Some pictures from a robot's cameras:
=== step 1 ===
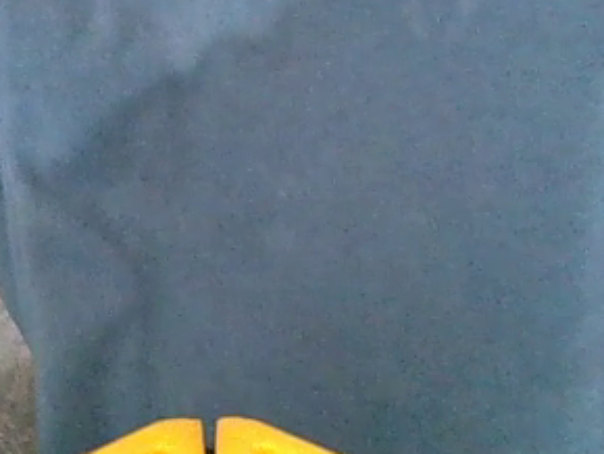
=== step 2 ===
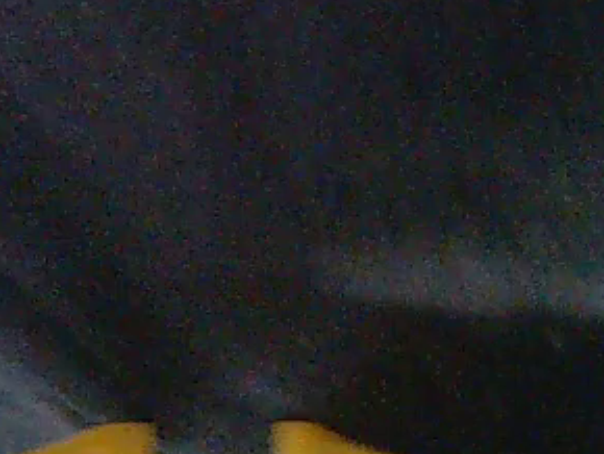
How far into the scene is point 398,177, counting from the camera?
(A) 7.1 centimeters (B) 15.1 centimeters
A
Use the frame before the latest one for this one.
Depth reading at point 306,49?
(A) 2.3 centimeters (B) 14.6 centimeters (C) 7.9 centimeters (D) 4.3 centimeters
B
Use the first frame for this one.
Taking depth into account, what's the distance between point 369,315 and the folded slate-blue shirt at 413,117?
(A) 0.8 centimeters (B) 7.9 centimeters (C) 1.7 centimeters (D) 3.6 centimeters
D
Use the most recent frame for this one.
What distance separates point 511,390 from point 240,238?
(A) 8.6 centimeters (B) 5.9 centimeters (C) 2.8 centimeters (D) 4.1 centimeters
C
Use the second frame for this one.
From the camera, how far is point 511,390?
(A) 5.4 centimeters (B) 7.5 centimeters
B
